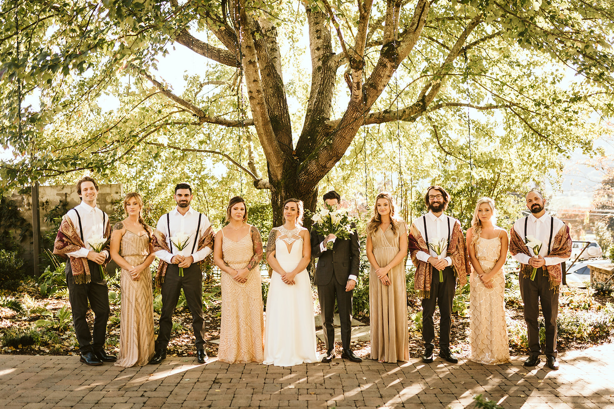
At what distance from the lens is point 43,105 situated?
19.0 feet

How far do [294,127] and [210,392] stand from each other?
404 inches

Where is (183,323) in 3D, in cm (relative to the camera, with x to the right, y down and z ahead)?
(-204, 198, 774)

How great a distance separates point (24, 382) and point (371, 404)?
12.2ft

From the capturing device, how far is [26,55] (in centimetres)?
473

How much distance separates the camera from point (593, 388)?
4.86 m

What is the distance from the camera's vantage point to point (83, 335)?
5.71 meters

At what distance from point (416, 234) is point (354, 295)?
8.64 feet

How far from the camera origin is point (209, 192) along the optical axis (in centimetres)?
1236

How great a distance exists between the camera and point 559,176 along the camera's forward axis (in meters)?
10.3

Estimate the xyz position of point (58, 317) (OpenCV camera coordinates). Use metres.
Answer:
(-3.97, 1.80, 7.45)

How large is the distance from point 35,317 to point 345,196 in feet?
33.3

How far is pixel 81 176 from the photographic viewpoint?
40.5 feet

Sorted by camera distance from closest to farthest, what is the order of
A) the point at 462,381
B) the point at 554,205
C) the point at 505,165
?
the point at 462,381, the point at 505,165, the point at 554,205

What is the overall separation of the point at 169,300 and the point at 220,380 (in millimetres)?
1238

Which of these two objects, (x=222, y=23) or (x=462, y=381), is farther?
(x=222, y=23)

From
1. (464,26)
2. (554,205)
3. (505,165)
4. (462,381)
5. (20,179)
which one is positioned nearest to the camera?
(462,381)

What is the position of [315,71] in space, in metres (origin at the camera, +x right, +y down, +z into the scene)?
(0.16, -2.59, 9.09)

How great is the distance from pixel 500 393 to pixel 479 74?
15.1 feet

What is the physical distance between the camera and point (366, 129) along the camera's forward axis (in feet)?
38.3

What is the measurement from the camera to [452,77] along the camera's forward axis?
324 inches

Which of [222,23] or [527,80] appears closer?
[222,23]

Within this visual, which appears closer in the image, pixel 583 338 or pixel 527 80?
pixel 583 338
